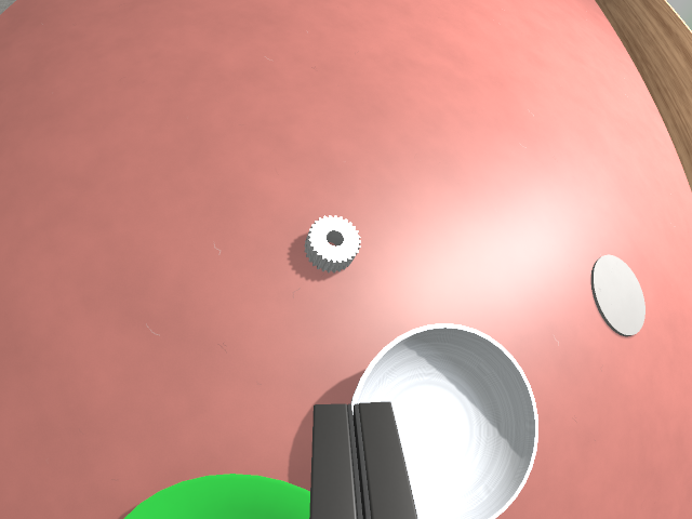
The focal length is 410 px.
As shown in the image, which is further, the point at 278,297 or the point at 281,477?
the point at 278,297

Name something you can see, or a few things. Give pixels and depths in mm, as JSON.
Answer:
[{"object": "gear", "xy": [335, 236], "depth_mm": 297}, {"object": "coaster", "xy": [617, 295], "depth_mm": 364}, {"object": "bowl", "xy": [456, 418], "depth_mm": 269}]

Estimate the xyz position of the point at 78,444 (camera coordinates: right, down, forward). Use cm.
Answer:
(-16.3, 11.6, 19.9)

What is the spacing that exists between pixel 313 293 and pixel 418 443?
0.127 meters

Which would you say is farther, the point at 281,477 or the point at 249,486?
the point at 281,477

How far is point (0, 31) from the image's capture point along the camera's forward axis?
1.039ft

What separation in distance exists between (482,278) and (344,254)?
12.5cm

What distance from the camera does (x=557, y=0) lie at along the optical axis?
73.0 centimetres

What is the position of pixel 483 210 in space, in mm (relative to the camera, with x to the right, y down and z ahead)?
(126, -45, 362)

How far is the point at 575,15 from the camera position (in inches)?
28.35

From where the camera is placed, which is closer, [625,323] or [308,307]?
[308,307]

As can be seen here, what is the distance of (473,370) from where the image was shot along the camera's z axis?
0.902ft

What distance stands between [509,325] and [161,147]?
31.8 centimetres

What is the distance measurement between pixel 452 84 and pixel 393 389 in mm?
346

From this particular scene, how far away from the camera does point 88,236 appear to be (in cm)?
25.7

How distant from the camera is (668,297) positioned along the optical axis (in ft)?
1.306

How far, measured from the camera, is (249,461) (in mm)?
227

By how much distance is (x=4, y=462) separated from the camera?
0.580ft
